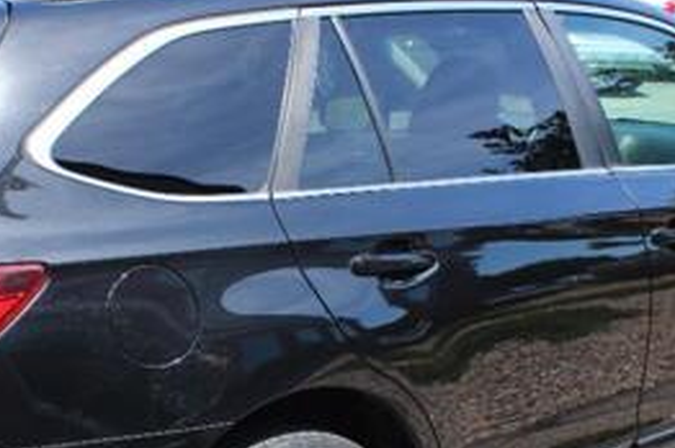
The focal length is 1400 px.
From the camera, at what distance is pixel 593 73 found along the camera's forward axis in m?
4.16

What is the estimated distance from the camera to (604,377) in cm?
394

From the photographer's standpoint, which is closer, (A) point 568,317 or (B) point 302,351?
(B) point 302,351

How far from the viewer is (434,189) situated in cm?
351

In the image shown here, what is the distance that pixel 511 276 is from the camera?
141 inches

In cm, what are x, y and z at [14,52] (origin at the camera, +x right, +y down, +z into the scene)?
(-67, -35, 289)

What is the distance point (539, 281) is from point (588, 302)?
229 millimetres

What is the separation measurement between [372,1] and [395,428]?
1.07m

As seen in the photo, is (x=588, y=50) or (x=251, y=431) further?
(x=588, y=50)

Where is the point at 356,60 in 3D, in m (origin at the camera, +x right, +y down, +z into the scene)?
(0.04, -0.40, 3.51)

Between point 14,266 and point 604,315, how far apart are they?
6.02 feet

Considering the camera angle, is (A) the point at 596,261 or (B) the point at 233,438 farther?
(A) the point at 596,261

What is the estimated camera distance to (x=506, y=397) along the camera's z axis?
11.9 ft

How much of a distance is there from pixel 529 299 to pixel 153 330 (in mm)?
1198

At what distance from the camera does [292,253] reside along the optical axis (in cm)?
310

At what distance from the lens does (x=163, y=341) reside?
282cm

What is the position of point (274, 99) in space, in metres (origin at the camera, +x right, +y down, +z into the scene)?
(-0.15, -0.29, 3.29)

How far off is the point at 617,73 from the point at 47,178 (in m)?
2.07

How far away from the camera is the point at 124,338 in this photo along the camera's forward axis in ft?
9.08

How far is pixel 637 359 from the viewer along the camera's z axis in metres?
4.05

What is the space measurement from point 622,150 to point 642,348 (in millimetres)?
575
